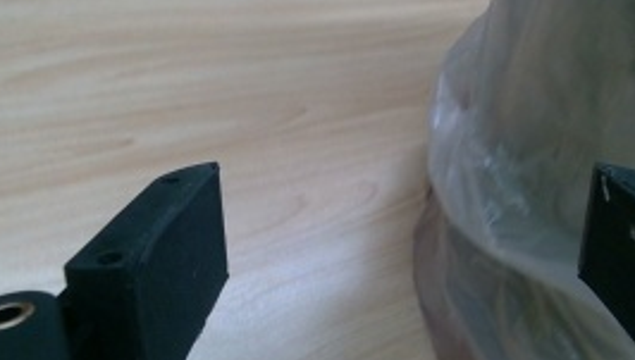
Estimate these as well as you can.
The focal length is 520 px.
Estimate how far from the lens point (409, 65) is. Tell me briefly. Point (409, 65) is at a depth of 13.9in.
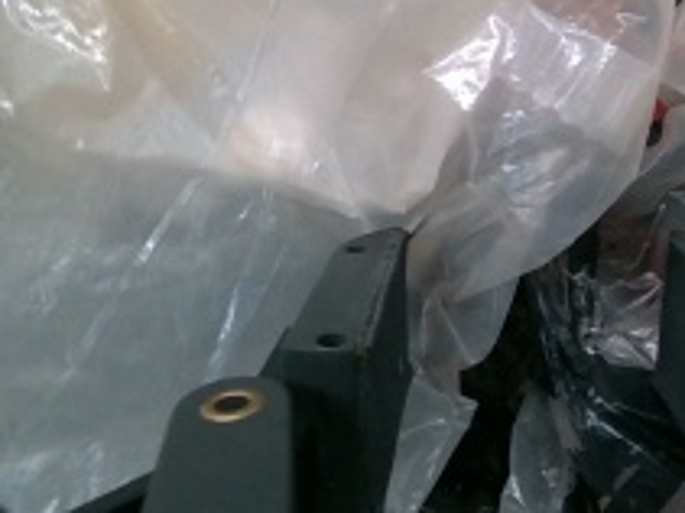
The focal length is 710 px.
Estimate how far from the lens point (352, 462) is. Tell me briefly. Point (352, 462) is at a depth of 3.1in.
